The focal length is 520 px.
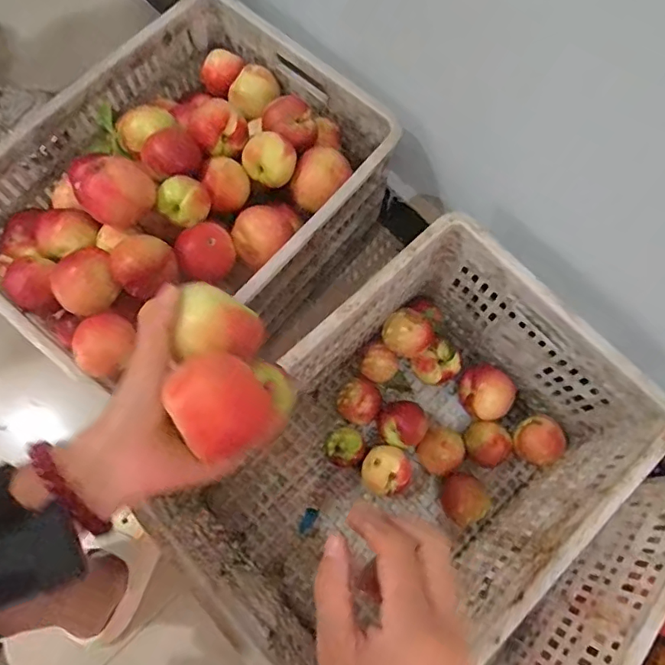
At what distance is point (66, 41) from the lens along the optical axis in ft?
3.33

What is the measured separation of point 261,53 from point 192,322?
21.37 inches

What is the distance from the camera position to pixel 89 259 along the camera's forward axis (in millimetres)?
529

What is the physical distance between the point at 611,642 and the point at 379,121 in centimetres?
63.1

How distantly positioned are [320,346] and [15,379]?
510 mm

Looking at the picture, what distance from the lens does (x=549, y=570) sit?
0.49m

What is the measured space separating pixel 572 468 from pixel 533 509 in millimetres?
75

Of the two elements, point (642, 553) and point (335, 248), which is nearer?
point (642, 553)

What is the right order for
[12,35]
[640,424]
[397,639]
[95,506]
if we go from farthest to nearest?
[12,35] → [640,424] → [95,506] → [397,639]

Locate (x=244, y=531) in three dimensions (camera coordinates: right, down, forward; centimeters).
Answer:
(-12.3, 27.7, 72.2)

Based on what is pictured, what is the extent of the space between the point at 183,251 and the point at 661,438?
0.54 meters

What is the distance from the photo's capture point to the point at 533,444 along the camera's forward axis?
2.325ft

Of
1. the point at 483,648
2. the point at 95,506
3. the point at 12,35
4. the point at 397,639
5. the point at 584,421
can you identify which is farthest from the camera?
the point at 12,35

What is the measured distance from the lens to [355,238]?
79.6 cm

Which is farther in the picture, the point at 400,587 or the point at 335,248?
the point at 335,248

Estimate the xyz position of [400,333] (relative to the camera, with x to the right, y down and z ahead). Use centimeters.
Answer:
(9.3, 0.2, 70.1)

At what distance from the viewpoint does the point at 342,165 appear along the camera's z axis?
63.0 centimetres

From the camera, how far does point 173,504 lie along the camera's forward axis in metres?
0.58

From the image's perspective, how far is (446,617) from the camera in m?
0.26

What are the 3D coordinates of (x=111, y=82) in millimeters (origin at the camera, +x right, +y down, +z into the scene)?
(-287, -326, 675)

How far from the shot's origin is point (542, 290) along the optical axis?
1.894ft

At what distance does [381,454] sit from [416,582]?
45.1cm
